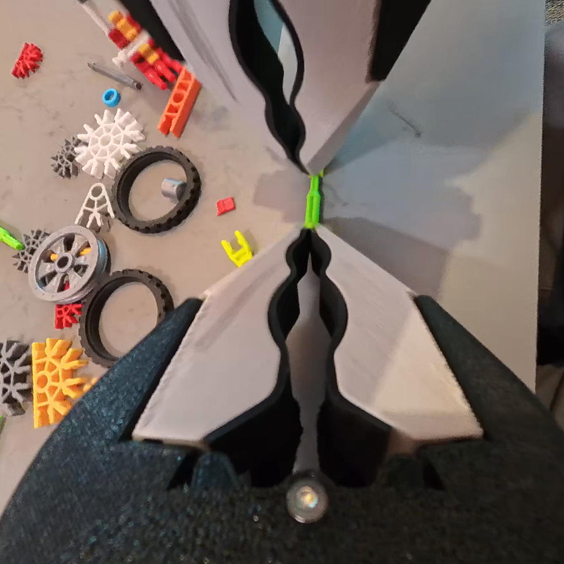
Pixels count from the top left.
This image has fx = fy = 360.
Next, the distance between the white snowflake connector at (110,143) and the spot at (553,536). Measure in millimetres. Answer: 220
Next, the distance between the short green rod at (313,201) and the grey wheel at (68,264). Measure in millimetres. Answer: 120
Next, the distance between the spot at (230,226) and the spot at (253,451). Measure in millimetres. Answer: 115
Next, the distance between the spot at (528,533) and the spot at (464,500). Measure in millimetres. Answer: 9
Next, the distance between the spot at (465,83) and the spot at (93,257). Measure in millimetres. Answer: 187
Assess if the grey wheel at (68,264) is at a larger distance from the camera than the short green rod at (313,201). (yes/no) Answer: Yes
